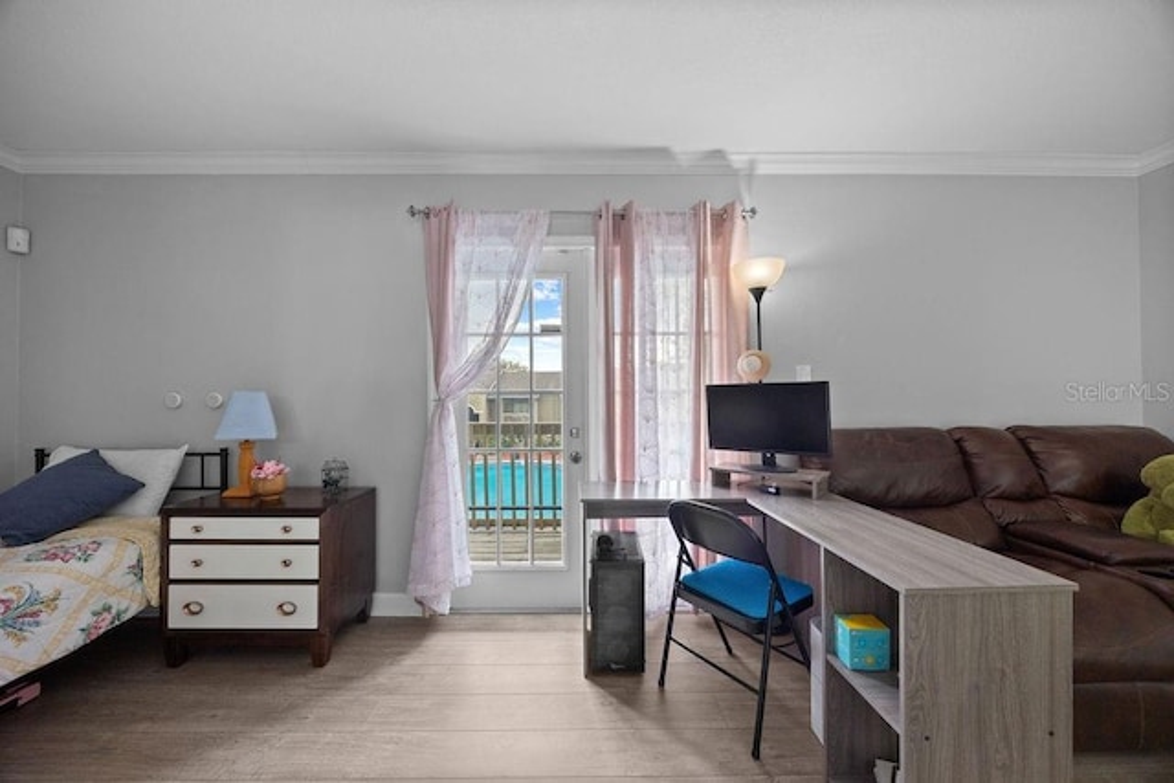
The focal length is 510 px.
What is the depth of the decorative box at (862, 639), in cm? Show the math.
Endpoints: (863, 613), (863, 672)
Physical size ≈ 17.4 cm
Size in the image = 672 − 613 = 59 px
Depth = focal length × physical size / size in the image = 510 × 17.4 / 59 = 150.4 cm
